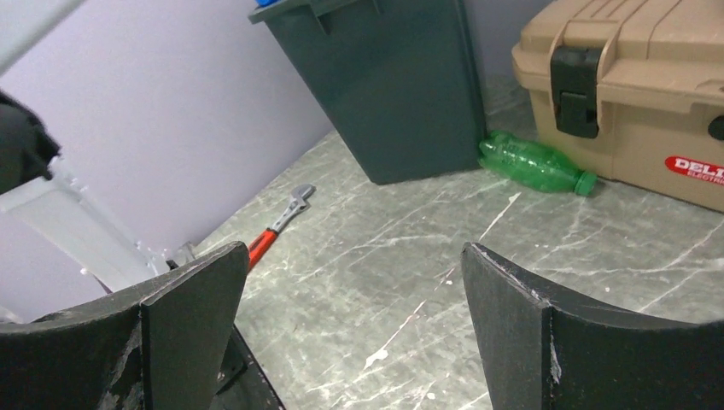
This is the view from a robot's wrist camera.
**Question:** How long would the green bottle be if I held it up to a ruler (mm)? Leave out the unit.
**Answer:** 160

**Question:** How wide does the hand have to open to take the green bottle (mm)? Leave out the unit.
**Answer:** 60

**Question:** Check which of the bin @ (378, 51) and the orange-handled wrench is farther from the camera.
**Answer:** orange-handled wrench

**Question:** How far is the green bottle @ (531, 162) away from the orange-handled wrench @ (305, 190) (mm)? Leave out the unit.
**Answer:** 426

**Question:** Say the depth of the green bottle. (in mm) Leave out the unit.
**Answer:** 517

